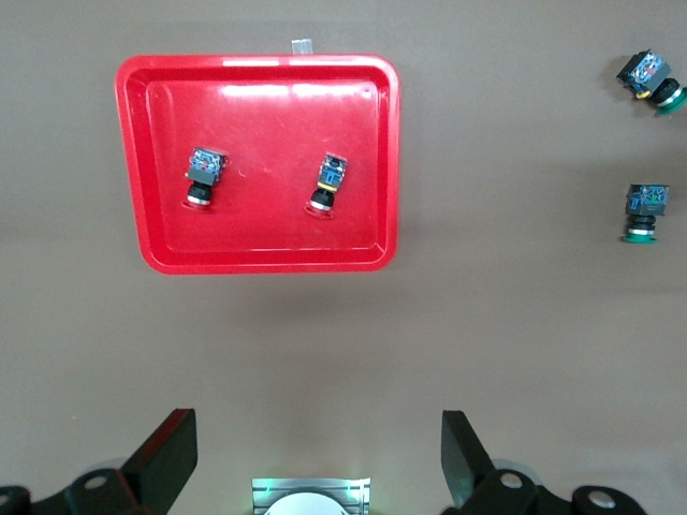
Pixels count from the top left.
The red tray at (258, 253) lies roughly 42 centimetres from the fingertips.
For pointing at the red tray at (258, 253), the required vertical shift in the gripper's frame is up.
